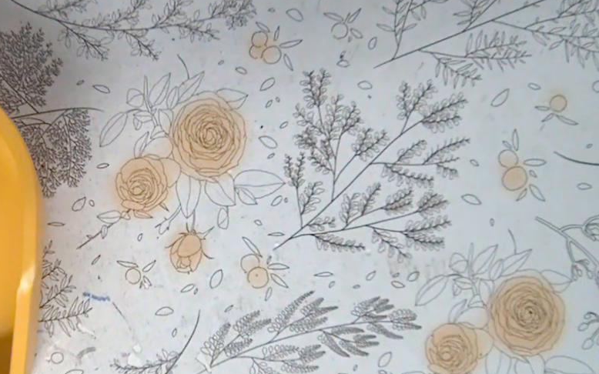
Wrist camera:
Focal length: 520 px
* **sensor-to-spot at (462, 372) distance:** 29 cm.
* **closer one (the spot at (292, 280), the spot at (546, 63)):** The spot at (292, 280).
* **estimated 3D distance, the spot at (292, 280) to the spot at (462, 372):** 10 cm.
